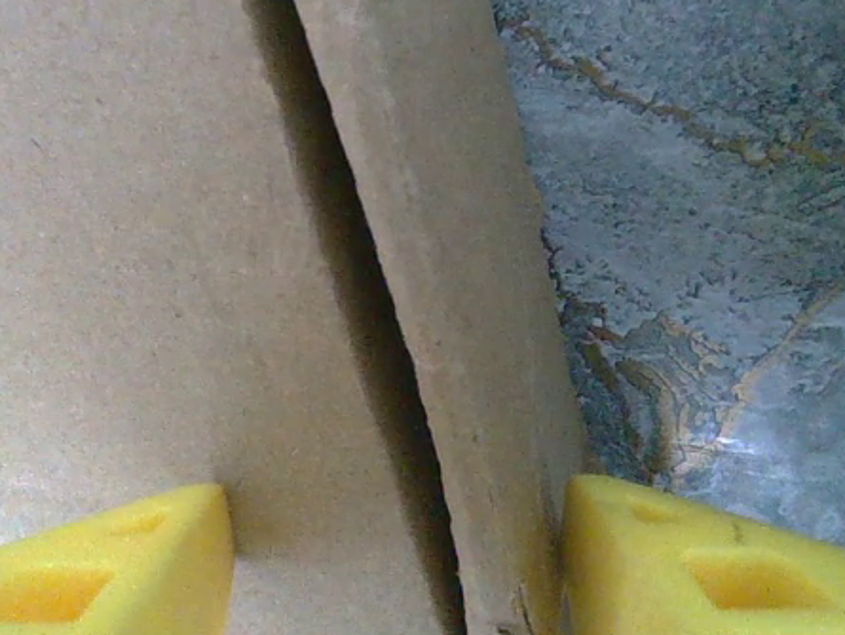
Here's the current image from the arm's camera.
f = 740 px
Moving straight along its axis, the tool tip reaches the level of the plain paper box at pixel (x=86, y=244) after 0.8 inches.
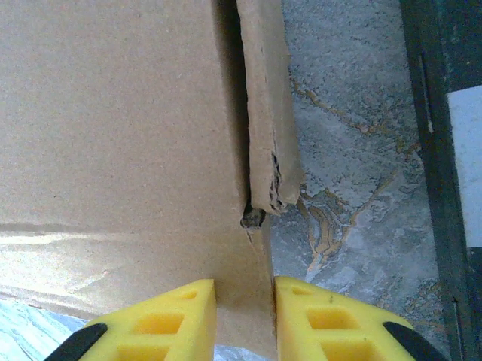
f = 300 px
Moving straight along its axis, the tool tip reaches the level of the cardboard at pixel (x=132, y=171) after 0.6 inches.
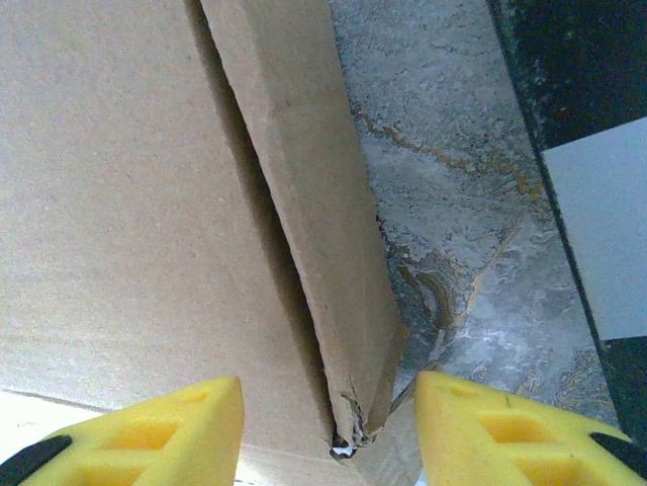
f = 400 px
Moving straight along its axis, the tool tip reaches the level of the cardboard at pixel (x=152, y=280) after 1.3 inches.
